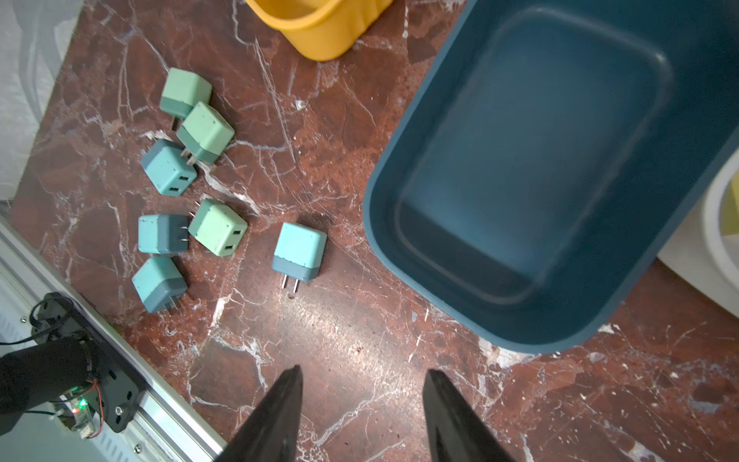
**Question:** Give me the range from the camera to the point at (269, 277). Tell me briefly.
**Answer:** Looking through the camera, the point at (269, 277) is about 28.1 cm away.

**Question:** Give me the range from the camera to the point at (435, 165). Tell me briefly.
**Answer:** Looking through the camera, the point at (435, 165) is about 23.4 cm away.

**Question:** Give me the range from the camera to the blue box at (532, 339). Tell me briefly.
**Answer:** Looking through the camera, the blue box at (532, 339) is about 16.4 cm away.

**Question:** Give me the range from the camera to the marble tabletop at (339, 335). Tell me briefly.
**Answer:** Looking through the camera, the marble tabletop at (339, 335) is about 26.0 cm away.

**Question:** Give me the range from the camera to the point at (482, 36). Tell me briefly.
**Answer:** Looking through the camera, the point at (482, 36) is about 21.0 cm away.

